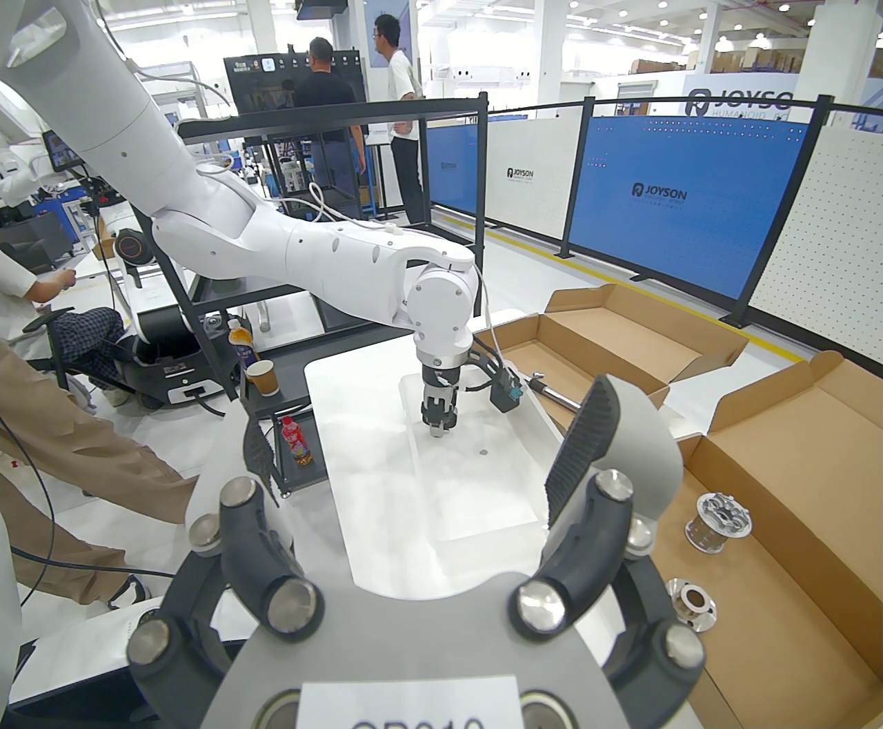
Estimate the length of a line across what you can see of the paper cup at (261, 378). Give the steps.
Real span ≈ 11.7 cm
Opposite edges: (257, 361), (266, 395)
Apparent span = √((266 - 257)² + (395 - 361)²) = 35 px
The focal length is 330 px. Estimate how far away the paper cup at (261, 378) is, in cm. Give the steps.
Depth = focal length · real span / apparent span = 330 · 11.7 / 35 = 110.3 cm
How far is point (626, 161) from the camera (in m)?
2.208
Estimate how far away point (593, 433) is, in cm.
8.7
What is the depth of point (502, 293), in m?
2.427
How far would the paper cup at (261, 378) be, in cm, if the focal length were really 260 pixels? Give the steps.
Depth = focal length · real span / apparent span = 260 · 11.7 / 35 = 86.9 cm
